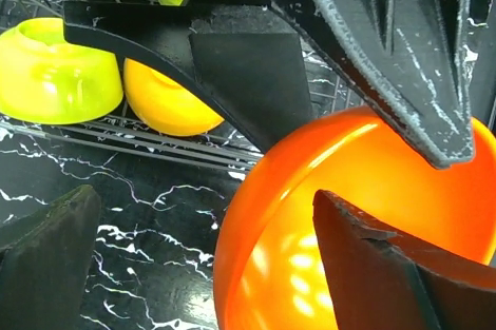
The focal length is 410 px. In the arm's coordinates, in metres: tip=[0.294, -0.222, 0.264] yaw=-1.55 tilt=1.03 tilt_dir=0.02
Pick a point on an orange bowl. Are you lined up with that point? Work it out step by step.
Orange bowl: at (278, 326)
Spot straight below the gripper: (211, 208)
Error right in the picture: about 0.028 m
Error up in the picture: about -0.050 m
Picture right, in the arm's axes = (cos(yaw), sin(yaw)) = (cos(-1.55), sin(-1.55)) = (0.021, -1.000)
Picture up, in the arm's axes = (-sin(yaw), cos(yaw)) = (1.000, 0.021)
Move = error right * picture right + error up * picture up = 0.028 * (0.021, -1.000) + (-0.050) * (1.000, 0.021) = (-0.049, -0.029) m
Goal = tip + move = (0.294, -0.222) + (-0.049, -0.029) = (0.245, -0.251) m
Distance to move = sqrt((-0.049)^2 + (-0.029)^2) = 0.057 m
Lined up (within 0.02 m)? 0.057 >= 0.02, so no
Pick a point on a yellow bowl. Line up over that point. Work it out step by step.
Yellow bowl: at (43, 78)
Spot straight below the gripper: (211, 208)
Error right in the picture: about -0.124 m
Error up in the picture: about 0.093 m
Picture right, in the arm's axes = (cos(yaw), sin(yaw)) = (cos(-1.55), sin(-1.55)) = (0.021, -1.000)
Picture up, in the arm's axes = (-sin(yaw), cos(yaw)) = (1.000, 0.021)
Move = error right * picture right + error up * picture up = -0.124 * (0.021, -1.000) + 0.093 * (1.000, 0.021) = (0.090, 0.126) m
Goal = tip + move = (0.294, -0.222) + (0.090, 0.126) = (0.384, -0.096) m
Distance to move = sqrt(0.090^2 + 0.126^2) = 0.155 m
Lined up to begin with (within 0.02 m)? 0.155 >= 0.02, so no
